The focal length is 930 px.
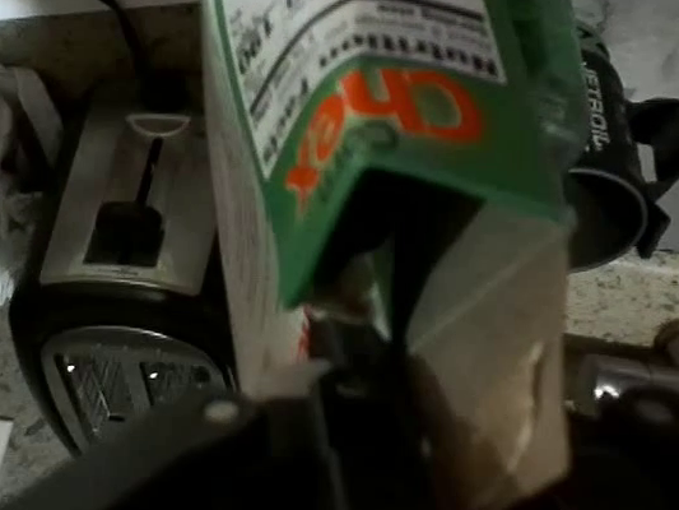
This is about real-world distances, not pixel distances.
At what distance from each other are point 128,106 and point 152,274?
0.135 meters

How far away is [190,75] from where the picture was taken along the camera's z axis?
57.7cm

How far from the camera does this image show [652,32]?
74.4 cm

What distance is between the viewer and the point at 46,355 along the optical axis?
1.669 feet

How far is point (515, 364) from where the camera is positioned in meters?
0.113

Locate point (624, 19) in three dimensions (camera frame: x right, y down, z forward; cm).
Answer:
(20.9, -17.6, 73.7)

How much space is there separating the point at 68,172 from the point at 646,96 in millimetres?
484

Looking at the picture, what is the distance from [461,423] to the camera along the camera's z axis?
11.6cm

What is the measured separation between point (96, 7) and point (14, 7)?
5.1cm

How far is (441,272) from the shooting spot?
0.124 metres

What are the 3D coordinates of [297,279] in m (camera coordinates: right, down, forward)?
(-0.006, 0.003, 0.119)

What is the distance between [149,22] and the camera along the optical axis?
0.549m

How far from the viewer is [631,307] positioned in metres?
0.761

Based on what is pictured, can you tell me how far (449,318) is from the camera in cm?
12.2

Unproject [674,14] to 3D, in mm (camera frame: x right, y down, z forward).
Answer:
(243, -178, 732)
